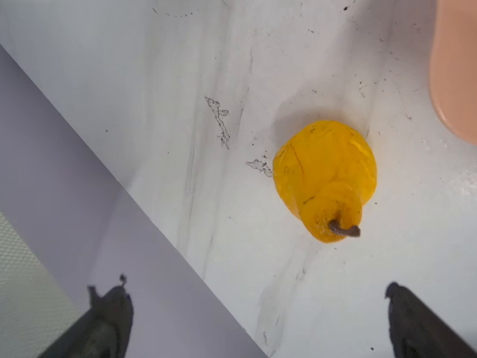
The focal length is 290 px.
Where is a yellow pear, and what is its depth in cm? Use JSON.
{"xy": [325, 180], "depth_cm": 15.7}
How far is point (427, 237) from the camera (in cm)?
21.0
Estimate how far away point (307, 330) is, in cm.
29.7
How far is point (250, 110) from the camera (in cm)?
24.3
